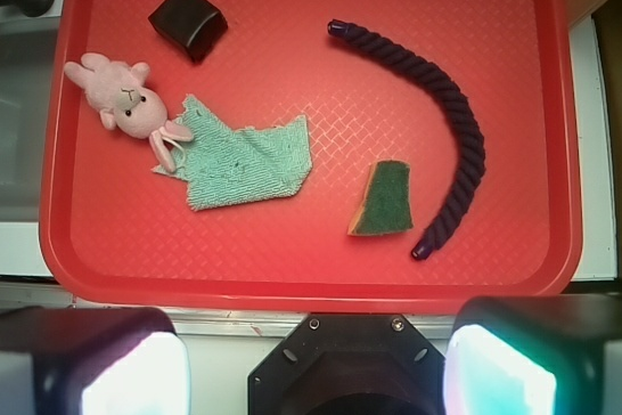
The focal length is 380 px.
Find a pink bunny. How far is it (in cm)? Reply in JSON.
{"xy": [112, 83], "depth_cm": 27.3}
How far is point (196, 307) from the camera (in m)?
0.28
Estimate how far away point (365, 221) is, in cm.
27.0
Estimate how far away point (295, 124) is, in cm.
29.0
